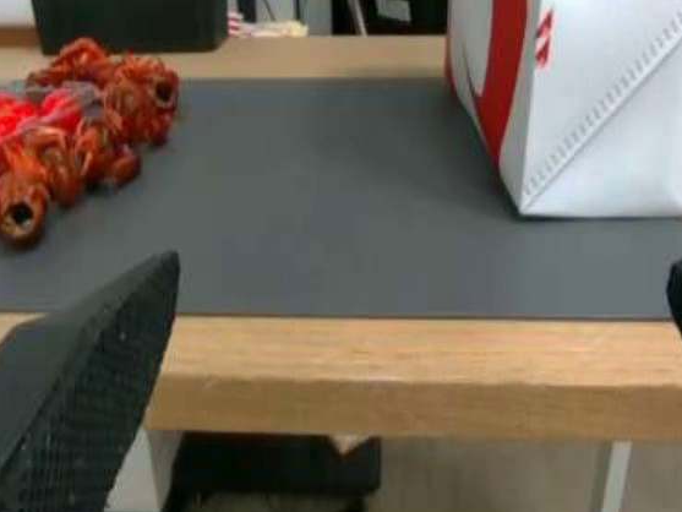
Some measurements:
- What distance separates the spot at <201, 228> from the spot at <616, 26>?
A. 11.8 cm
B. 5.6 cm
C. 2.6 cm
D. 25.1 cm
- D
- closer one? the spot at <353, 317> / the spot at <10, 410>
A. the spot at <10, 410>
B. the spot at <353, 317>
- A
- Distance from camera: which is greater, the spot at <201, 228> or the spot at <419, 295>?
A. the spot at <201, 228>
B. the spot at <419, 295>
- A
- Next, the distance between the spot at <419, 295> and the spot at <353, 317>.
A. 3.5 cm
B. 1.8 cm
- A
- Which has more distance from the camera: the spot at <616, 26> or the spot at <15, 41>?
A. the spot at <15, 41>
B. the spot at <616, 26>
- A
- Distance of the spot at <528, 462> from the lens?
A. 137.4 cm
B. 66.3 cm
- A
- what's the real distance the spot at <10, 410> to the spot at <15, 41>
A. 91.6 cm
B. 59.6 cm
- A
